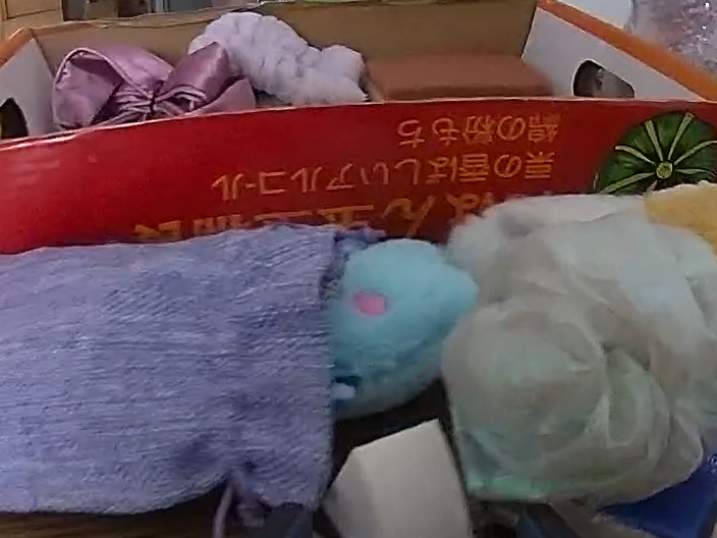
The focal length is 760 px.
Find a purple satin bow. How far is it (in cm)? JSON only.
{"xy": [148, 82], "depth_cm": 36.9}
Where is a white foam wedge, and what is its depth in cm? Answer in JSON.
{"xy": [411, 529], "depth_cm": 15.3}
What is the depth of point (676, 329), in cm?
13.6
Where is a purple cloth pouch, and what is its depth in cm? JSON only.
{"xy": [116, 382], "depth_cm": 17.5}
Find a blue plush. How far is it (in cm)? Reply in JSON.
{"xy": [390, 319], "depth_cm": 19.4}
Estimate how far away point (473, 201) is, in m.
0.27
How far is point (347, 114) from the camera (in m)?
0.24
